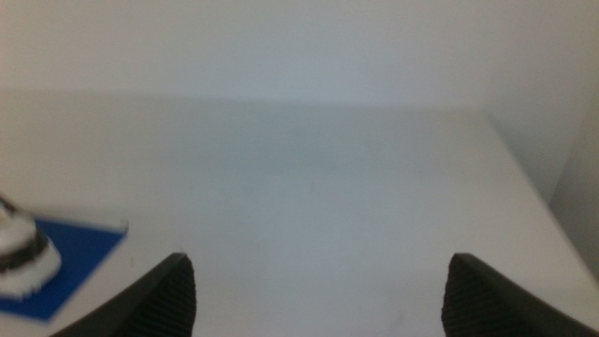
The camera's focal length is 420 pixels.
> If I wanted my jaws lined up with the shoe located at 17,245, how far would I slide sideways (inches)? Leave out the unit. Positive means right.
-8.3
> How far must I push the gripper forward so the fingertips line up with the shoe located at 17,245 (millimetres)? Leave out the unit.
168
